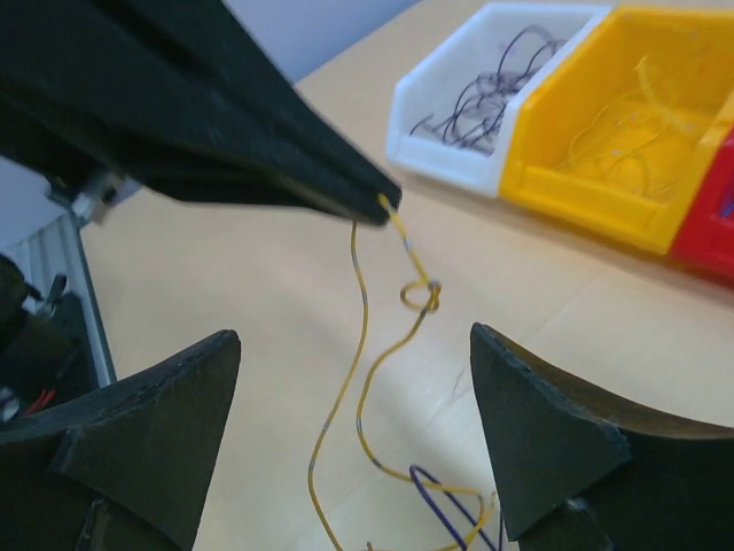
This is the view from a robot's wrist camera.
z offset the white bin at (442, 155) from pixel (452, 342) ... 5.6cm
